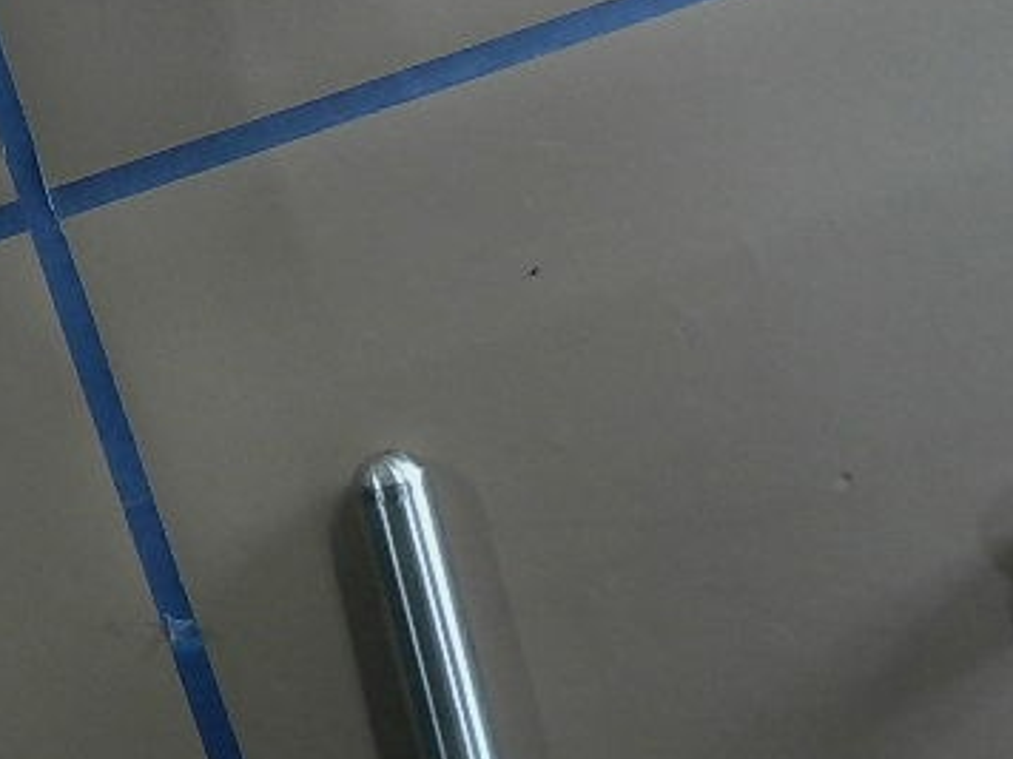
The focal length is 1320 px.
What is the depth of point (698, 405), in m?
0.404
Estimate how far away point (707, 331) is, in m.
0.406
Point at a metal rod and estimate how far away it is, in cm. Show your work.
Position in the image: (394, 487)
Opposite edges: (405, 674), (471, 658)
Span in the image = √((471 - 405)² + (674 - 658)²) = 68 px
Actual span ≈ 2.0 cm
Depth = focal length × actual span / span in the image = 1320 × 2.0 / 68 = 38.8 cm
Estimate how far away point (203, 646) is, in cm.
39.7
